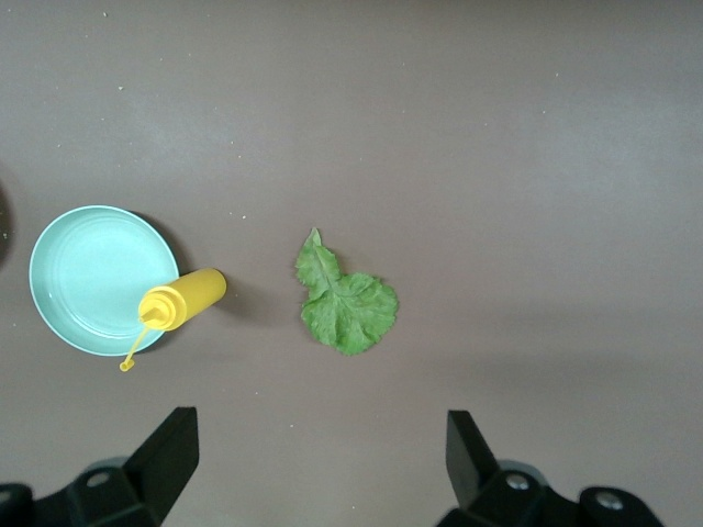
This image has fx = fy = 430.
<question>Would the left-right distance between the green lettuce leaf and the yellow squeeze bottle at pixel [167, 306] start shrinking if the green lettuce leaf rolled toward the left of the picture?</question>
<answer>Yes</answer>
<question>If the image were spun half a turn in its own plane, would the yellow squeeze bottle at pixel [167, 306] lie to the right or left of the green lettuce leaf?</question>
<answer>Right</answer>
